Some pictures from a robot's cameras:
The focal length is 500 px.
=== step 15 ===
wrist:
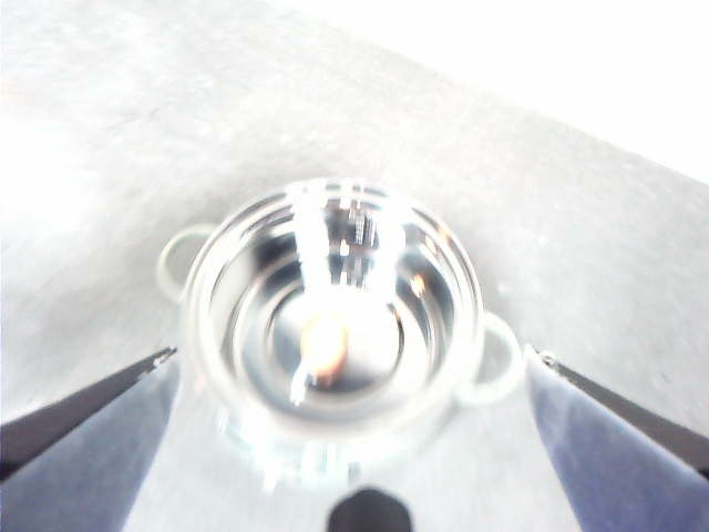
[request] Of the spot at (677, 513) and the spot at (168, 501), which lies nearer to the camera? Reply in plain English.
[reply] Between the spot at (677, 513) and the spot at (168, 501), the one more in the foreground is the spot at (677, 513).
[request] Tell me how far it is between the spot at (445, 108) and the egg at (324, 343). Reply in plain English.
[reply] The distance from the spot at (445, 108) to the egg at (324, 343) is 376 millimetres.
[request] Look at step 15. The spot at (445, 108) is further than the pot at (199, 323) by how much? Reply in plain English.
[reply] The extra depth of the spot at (445, 108) over the pot at (199, 323) is 290 millimetres.
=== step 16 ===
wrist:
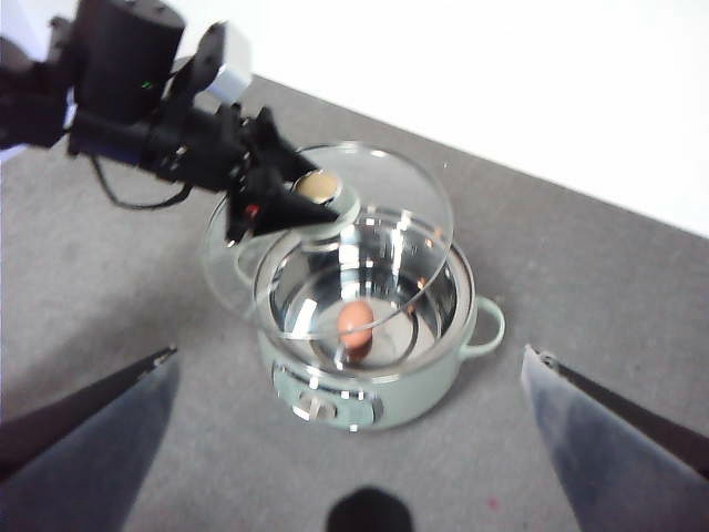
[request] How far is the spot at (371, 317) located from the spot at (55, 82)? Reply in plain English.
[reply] The real-world distance between the spot at (371, 317) and the spot at (55, 82) is approximately 368 millimetres.
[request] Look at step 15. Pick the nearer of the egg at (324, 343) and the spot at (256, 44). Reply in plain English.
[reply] Of the egg at (324, 343) and the spot at (256, 44), nearest the camera position is the egg at (324, 343).
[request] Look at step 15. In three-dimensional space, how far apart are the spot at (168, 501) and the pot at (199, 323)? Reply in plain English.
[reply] A string stretched from the spot at (168, 501) to the pot at (199, 323) would measure 179 millimetres.
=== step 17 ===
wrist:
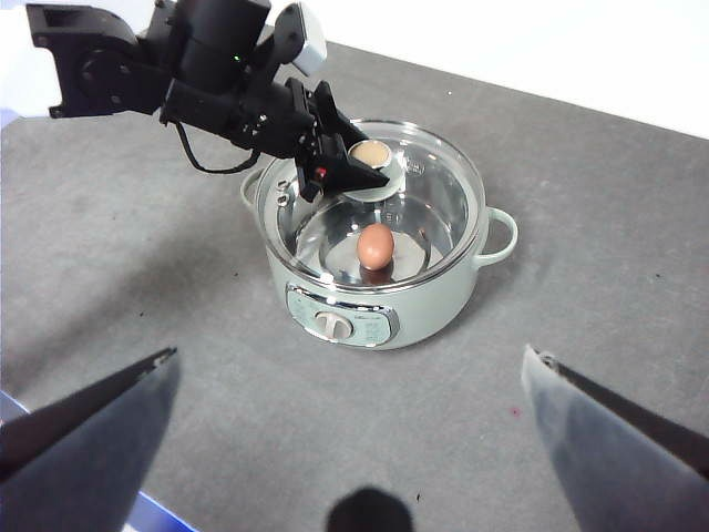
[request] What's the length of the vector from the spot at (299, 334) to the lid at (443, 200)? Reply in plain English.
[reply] The vector from the spot at (299, 334) to the lid at (443, 200) has a length of 232 millimetres.
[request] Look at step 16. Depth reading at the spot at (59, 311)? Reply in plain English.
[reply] The image puts the spot at (59, 311) at a depth of 671 millimetres.
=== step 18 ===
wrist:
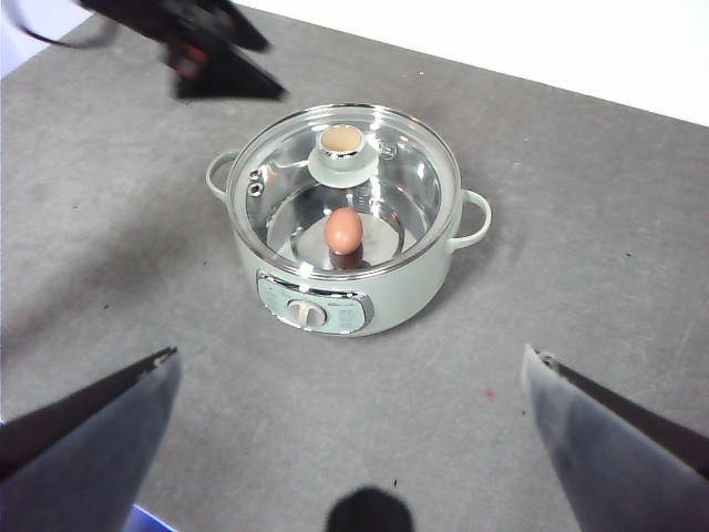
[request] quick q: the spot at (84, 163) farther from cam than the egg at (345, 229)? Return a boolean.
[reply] True
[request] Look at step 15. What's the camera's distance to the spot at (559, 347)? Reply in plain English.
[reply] The spot at (559, 347) is at a depth of 529 millimetres.
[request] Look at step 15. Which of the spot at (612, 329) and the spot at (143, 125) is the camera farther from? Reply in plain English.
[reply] Comparing how far the spot at (612, 329) and the spot at (143, 125) are from the camera, the farther is the spot at (143, 125).
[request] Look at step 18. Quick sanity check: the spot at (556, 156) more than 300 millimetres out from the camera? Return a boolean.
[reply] True
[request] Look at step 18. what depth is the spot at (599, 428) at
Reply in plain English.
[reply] The camera is separated from the spot at (599, 428) by 102 millimetres.
